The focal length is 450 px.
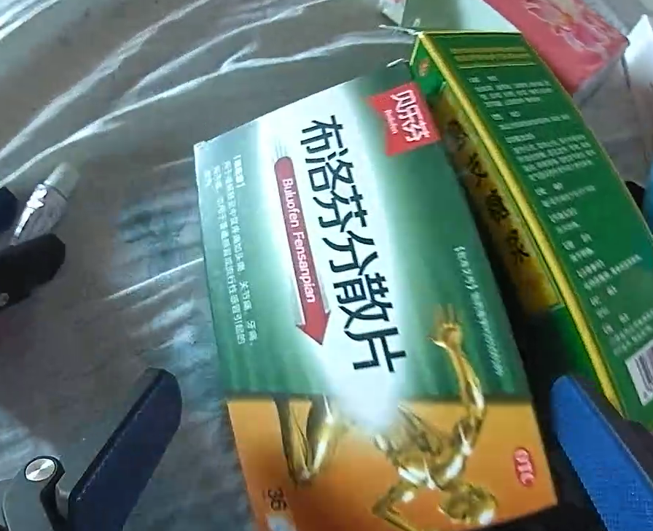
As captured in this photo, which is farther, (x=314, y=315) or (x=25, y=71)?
(x=25, y=71)

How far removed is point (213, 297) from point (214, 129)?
0.079 meters

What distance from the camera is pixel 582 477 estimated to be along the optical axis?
84 millimetres

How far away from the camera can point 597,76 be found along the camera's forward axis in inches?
6.37

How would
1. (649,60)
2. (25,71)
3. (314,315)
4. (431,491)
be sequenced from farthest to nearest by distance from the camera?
(649,60), (25,71), (314,315), (431,491)

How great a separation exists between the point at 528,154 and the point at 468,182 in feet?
0.074

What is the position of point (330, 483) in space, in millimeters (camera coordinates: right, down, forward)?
(0, 57, 108)

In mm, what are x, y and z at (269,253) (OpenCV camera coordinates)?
(-17, -3, 131)

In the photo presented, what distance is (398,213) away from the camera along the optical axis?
12.1cm

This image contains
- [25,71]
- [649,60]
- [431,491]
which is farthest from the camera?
[649,60]

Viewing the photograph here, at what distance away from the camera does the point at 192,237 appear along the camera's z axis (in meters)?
0.160

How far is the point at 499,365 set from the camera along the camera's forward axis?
103 mm

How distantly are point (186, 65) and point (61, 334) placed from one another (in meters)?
0.129

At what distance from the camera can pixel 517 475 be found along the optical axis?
0.309ft

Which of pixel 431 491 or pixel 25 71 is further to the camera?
pixel 25 71

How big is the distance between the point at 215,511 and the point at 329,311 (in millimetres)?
77

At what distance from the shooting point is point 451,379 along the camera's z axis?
0.346 feet

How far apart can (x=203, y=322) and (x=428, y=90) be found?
0.364 ft

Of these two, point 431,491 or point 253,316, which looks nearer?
point 431,491

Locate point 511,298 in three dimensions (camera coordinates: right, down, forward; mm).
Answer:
(59, 11, 135)

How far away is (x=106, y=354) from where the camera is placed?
141 mm

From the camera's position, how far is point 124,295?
0.490 ft

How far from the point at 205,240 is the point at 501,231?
0.094m
